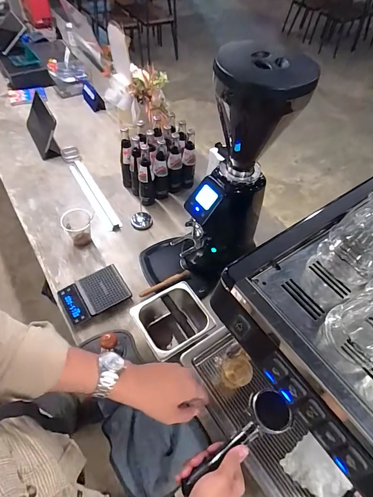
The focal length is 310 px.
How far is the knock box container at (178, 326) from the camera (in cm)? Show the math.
Endpoints: (146, 341), (205, 306)
Physical size ≈ 18.5 cm
Size in the image = √((205 − 146)² + (341 − 306)²) = 69 px
Distance = focal length × physical size / size in the image = 310 × 18.5 / 69 = 83.1 cm
